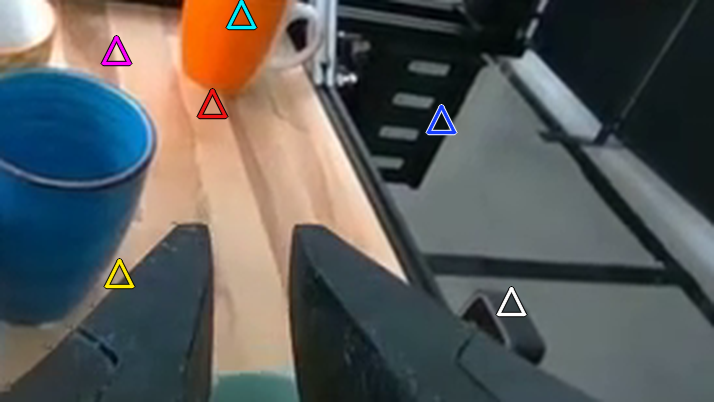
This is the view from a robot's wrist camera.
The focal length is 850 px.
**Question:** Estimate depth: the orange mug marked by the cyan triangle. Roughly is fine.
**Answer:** 64 cm

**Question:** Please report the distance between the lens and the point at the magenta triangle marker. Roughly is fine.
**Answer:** 70 cm

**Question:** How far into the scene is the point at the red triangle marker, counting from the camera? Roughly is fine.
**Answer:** 69 cm

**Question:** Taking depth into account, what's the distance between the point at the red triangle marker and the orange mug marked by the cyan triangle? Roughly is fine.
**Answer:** 8 cm

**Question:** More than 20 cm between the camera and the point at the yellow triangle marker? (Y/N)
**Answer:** Y

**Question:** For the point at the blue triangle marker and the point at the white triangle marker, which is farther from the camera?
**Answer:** the point at the blue triangle marker

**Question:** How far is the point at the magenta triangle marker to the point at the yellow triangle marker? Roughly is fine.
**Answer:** 27 cm

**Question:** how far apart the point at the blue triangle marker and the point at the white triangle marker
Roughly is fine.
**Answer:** 47 cm

